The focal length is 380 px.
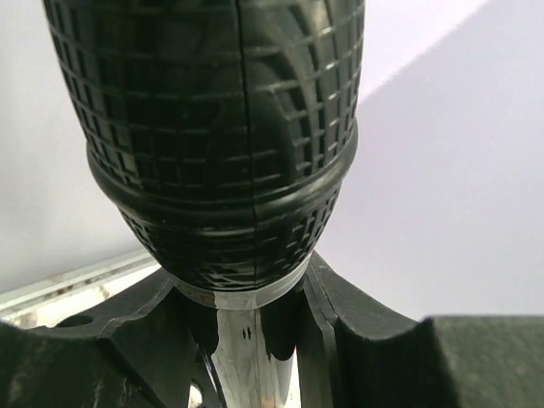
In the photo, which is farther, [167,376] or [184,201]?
[167,376]

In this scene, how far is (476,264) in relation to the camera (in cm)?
67.5

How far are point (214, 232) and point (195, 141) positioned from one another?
0.018 metres

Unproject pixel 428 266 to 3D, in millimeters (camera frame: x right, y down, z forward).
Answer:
(297, 119, 715)

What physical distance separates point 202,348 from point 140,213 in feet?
0.220

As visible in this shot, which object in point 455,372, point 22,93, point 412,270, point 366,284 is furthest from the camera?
point 366,284

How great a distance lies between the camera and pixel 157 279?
0.103 metres

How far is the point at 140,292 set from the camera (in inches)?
3.67

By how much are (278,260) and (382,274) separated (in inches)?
28.66

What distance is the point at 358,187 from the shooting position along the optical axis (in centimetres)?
75.8

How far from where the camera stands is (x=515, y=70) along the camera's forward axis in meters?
0.603

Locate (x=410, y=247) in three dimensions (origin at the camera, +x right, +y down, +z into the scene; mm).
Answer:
(266, 83, 726)

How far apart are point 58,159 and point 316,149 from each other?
1.252 ft

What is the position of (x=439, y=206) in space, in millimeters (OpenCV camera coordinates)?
(306, 5, 691)

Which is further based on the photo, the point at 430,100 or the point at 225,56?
the point at 430,100

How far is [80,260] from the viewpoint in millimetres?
592

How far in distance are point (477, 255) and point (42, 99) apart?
2.258 ft

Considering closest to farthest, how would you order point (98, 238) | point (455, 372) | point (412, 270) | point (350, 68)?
point (455, 372) → point (350, 68) → point (98, 238) → point (412, 270)

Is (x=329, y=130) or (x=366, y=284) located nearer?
(x=329, y=130)

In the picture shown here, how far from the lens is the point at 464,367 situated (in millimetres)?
31

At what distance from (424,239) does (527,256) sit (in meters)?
0.163

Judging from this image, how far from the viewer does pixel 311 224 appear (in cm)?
7.5

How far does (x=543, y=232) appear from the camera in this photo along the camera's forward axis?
24.38 inches
